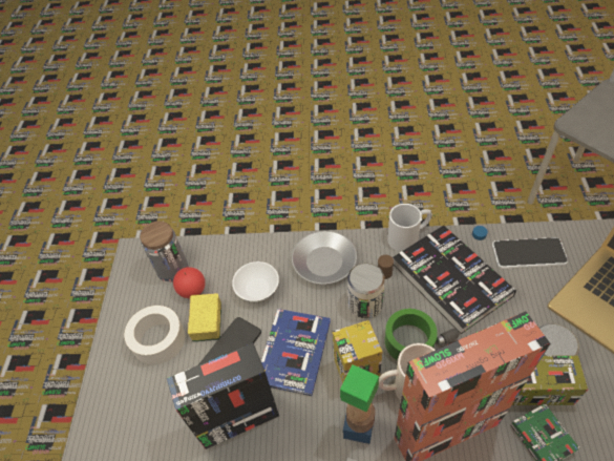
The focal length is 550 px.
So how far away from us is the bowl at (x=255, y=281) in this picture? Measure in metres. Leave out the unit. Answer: 1.23
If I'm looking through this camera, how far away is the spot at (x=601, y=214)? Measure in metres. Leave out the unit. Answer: 2.46
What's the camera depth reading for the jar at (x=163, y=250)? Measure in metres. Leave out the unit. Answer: 1.15
